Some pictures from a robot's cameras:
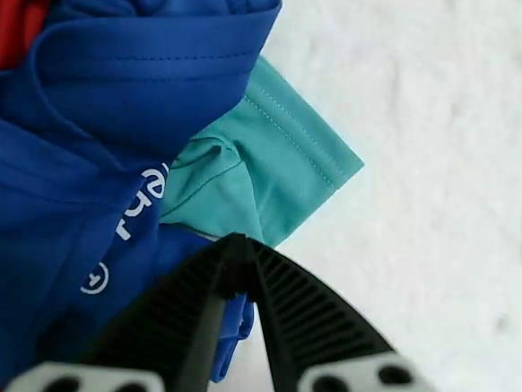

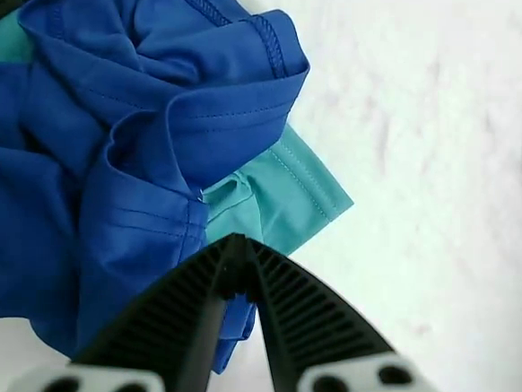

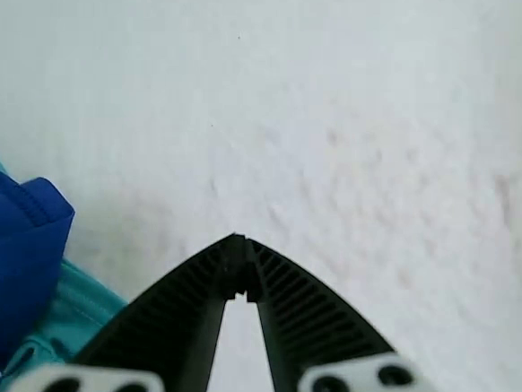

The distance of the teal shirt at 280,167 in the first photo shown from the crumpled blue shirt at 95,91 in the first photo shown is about 8.1 cm.
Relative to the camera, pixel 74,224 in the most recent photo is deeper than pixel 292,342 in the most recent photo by 13.4 cm.
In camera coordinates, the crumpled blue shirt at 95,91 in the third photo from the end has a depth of 12.7 cm.
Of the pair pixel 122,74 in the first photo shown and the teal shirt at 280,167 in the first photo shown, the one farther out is the teal shirt at 280,167 in the first photo shown.
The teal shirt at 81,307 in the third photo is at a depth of 20.6 cm.
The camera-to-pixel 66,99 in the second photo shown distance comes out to 16.4 cm.
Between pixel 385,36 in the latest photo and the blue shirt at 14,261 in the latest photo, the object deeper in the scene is pixel 385,36 in the latest photo.
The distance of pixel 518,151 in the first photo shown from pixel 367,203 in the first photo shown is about 6.6 cm.
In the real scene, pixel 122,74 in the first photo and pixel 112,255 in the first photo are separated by 6.4 cm, point to point.
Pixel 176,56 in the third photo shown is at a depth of 24.6 cm.
